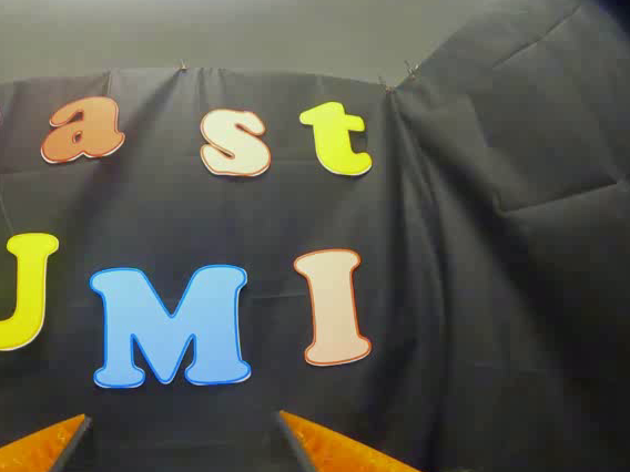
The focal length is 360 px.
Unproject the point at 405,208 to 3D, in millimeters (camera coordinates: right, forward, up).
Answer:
(245, 954, 85)

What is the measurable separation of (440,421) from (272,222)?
680mm

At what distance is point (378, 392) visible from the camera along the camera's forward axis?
796 millimetres

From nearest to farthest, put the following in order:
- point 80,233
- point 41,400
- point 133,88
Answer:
point 41,400, point 80,233, point 133,88

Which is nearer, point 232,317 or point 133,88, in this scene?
point 232,317

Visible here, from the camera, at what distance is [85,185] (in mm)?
773

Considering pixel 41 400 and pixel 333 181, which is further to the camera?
pixel 333 181

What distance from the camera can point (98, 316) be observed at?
67.7 cm

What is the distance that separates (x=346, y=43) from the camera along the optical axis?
8.257 feet

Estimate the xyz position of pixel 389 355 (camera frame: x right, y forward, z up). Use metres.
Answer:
(0.197, 0.829, -0.313)

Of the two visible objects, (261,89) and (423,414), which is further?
(261,89)

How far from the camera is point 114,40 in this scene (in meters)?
2.17

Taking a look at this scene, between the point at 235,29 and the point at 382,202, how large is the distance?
88.39 inches

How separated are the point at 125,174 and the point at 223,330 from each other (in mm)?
510

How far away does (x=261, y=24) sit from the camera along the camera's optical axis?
2286 mm

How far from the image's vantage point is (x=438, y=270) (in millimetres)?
857

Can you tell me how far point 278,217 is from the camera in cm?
89.7

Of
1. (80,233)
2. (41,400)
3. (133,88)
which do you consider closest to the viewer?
(41,400)

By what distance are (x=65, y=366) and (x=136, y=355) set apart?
172 mm

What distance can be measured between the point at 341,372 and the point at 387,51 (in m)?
2.79

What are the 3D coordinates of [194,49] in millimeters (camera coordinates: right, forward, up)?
(-781, 2434, 1727)

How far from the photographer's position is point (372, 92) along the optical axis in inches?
44.86

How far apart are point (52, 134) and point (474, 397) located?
1303mm
